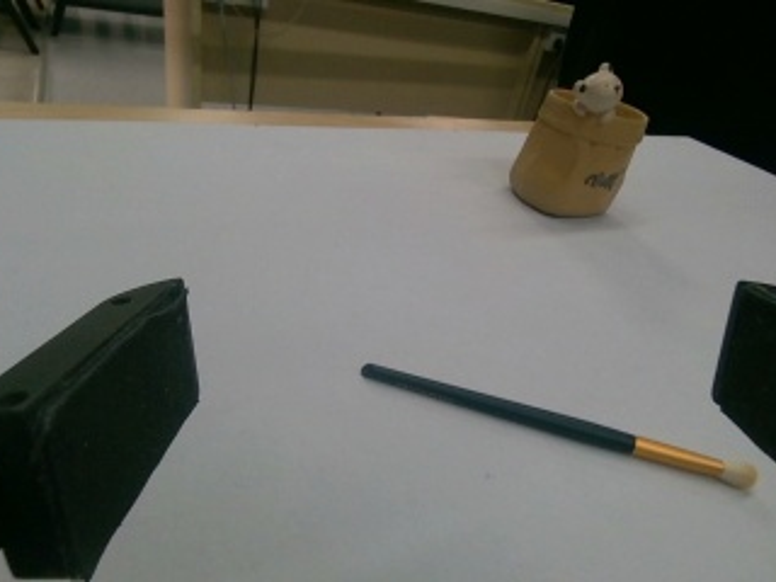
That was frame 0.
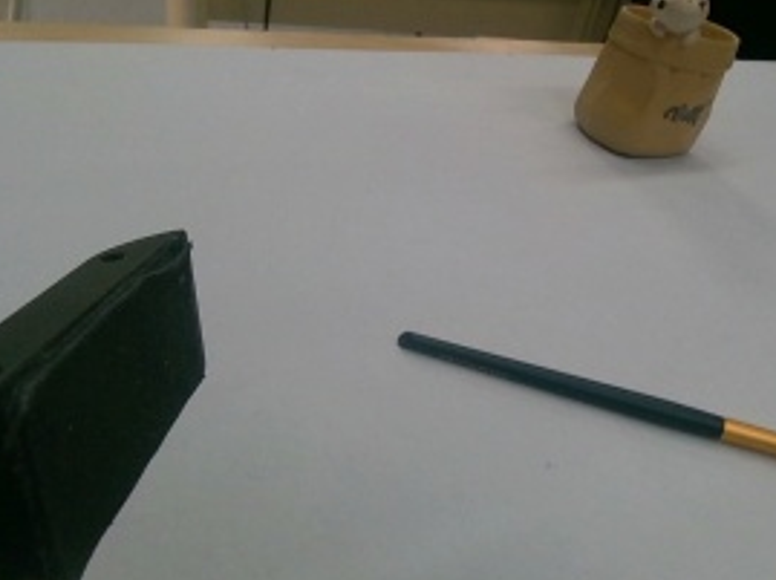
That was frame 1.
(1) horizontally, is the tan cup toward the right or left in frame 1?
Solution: Right
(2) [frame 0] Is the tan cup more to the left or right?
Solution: Right
